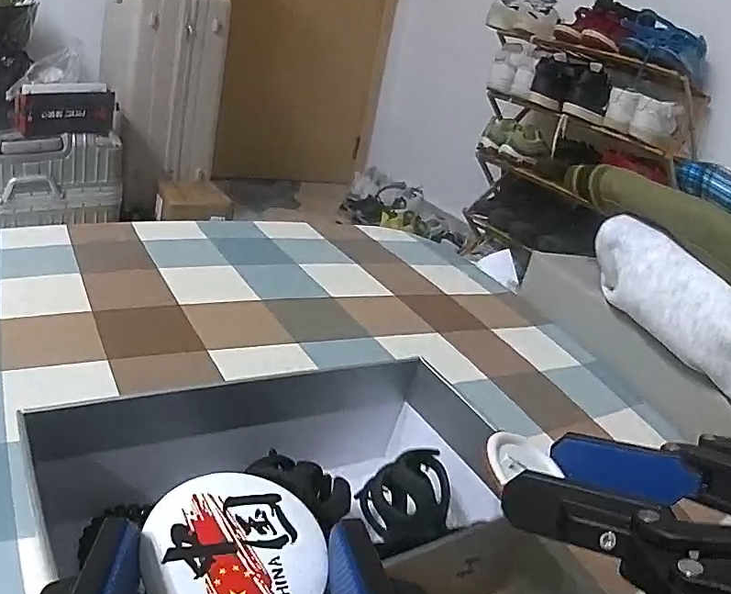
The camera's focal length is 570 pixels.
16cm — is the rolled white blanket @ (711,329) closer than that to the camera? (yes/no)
No
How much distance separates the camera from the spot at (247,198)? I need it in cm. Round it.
208cm
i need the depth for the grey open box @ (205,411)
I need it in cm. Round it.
21cm
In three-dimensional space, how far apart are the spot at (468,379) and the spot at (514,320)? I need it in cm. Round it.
15cm
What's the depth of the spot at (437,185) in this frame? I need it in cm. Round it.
223cm
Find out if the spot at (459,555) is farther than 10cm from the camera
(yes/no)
Yes
